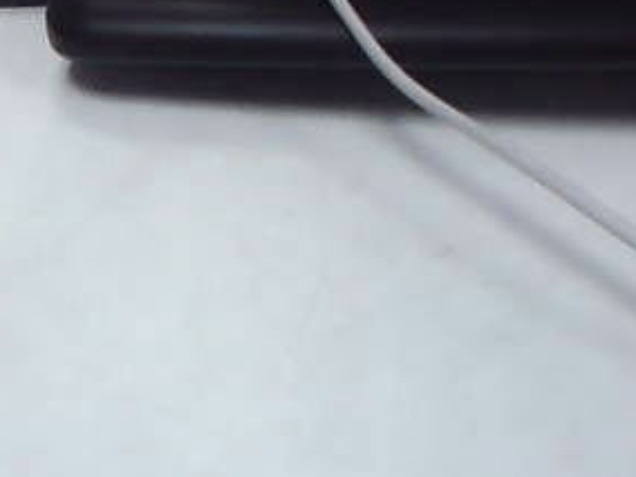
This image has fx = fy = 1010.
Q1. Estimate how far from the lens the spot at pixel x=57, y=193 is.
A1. 227 millimeters

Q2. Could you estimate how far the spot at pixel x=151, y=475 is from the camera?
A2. 172 millimeters

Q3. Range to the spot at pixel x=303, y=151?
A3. 241 millimeters

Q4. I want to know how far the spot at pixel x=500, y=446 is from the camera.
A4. 179 millimeters

